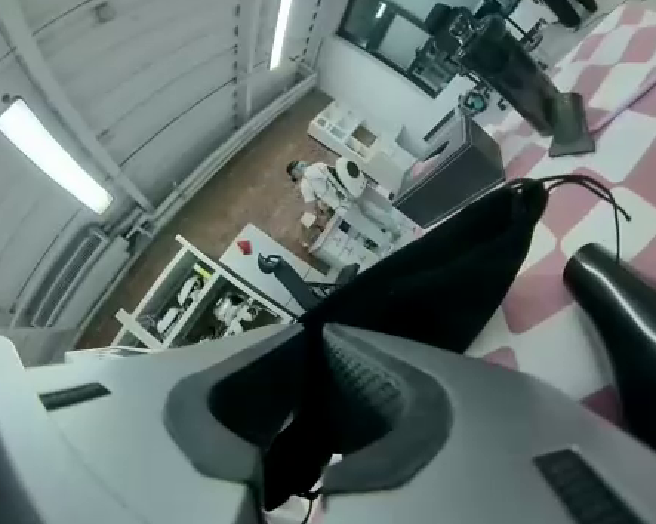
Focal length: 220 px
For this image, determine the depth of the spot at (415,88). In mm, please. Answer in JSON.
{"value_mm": 2904}
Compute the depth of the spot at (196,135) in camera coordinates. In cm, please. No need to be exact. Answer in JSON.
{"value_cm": 237}
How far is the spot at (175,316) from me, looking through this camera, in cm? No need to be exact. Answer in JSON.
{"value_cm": 209}
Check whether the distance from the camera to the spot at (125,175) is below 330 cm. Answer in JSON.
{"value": true}
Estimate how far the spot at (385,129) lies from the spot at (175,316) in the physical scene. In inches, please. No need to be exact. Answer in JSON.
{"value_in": 177}
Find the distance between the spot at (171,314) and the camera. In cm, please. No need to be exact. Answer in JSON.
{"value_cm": 208}
